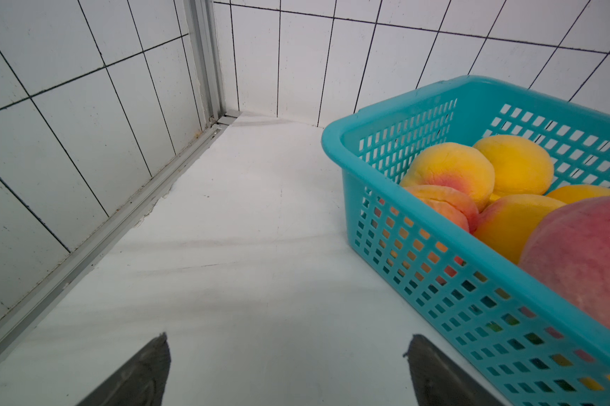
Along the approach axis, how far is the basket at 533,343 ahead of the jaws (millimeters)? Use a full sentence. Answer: Measured along the approach axis, the fingertips are short of the basket at 533,343 by 16 mm.
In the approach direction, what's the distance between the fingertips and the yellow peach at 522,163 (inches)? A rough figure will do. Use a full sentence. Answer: Projected onto the approach axis, the distance from the fingertips to the yellow peach at 522,163 comes to 6 in.
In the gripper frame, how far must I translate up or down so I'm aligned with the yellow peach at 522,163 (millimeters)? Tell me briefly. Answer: The gripper should go 29 mm up.
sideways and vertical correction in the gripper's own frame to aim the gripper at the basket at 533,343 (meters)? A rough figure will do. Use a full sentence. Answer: It's 0.13 m right and 0.02 m down in the gripper's frame.
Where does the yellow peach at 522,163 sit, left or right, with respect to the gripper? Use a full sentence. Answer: Relative to the gripper, the yellow peach at 522,163 is on the right.
